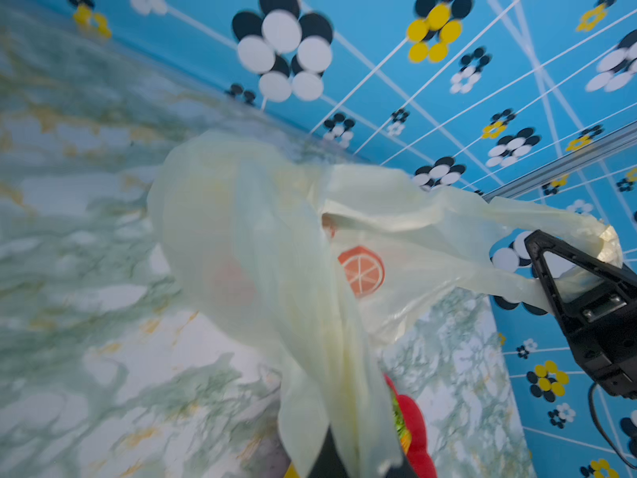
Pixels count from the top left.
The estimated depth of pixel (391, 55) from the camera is 16.4 in.
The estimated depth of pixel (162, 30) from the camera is 15.8 in.
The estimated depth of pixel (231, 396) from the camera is 13.3 in.
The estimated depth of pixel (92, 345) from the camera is 11.7 in.
